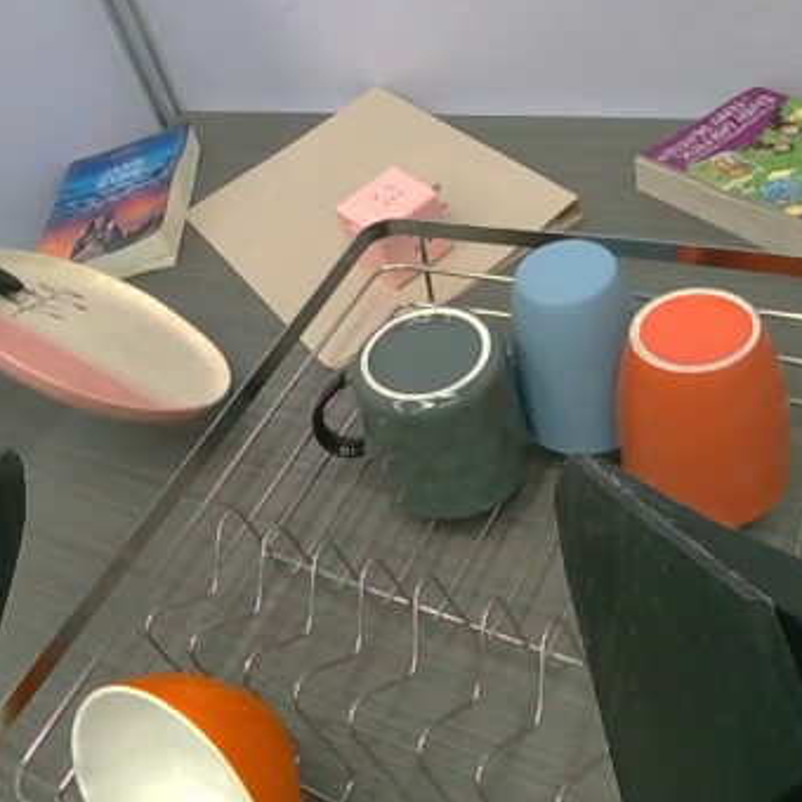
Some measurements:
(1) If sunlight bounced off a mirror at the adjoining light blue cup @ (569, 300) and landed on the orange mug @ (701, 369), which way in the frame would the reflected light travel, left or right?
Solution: right
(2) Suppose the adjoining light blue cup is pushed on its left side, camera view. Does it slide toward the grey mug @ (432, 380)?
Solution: no
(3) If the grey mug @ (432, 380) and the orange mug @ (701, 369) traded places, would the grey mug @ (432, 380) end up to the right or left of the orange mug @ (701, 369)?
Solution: right
